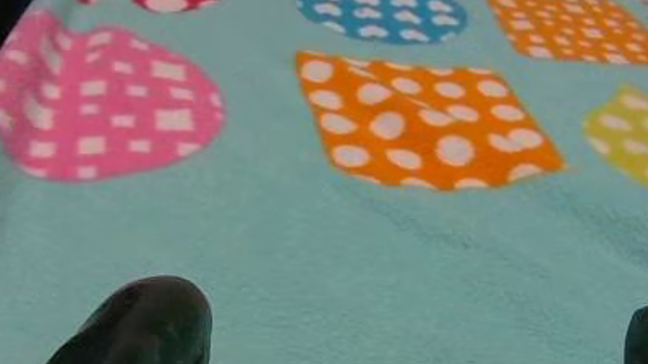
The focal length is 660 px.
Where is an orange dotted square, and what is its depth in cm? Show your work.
Position in the image: (397, 125)
Opposite edges: (315, 115), (547, 138)
Span in the image = sqrt((547 - 315)^2 + (138 - 115)^2) = 233 px
True span: about 13.3 cm
Distance = focal length * true span / span in the image = 660 * 13.3 / 233 = 37.7 cm
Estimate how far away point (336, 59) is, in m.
0.407
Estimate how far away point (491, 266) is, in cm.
28.7
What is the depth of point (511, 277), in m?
0.283
